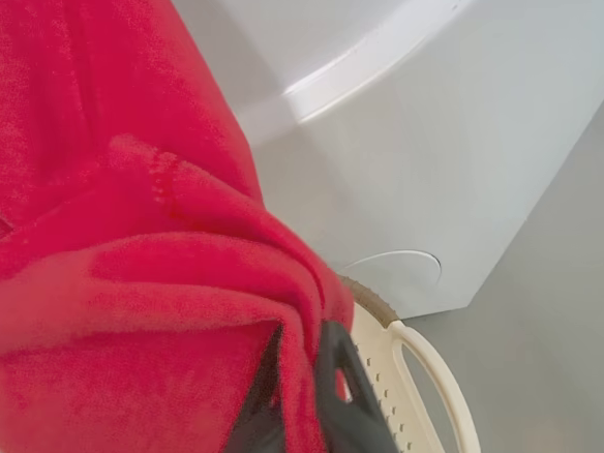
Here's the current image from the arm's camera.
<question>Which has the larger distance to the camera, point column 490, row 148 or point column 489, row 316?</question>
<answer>Point column 489, row 316.</answer>
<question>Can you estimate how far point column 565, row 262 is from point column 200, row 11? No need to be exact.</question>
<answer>About 48 cm.</answer>
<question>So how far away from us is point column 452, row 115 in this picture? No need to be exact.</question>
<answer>About 27 cm.</answer>
